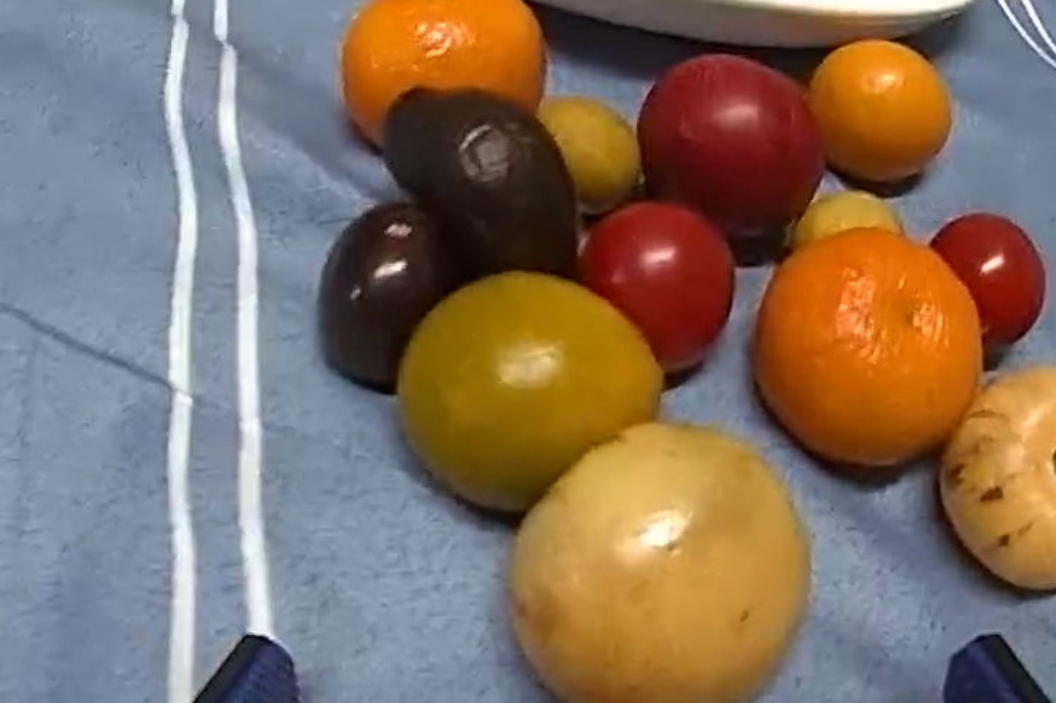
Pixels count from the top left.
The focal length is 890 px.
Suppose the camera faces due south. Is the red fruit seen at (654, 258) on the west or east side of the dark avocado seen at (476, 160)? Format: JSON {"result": "west"}
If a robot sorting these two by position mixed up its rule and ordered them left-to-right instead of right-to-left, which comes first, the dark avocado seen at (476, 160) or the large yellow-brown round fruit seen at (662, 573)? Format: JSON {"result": "the dark avocado"}
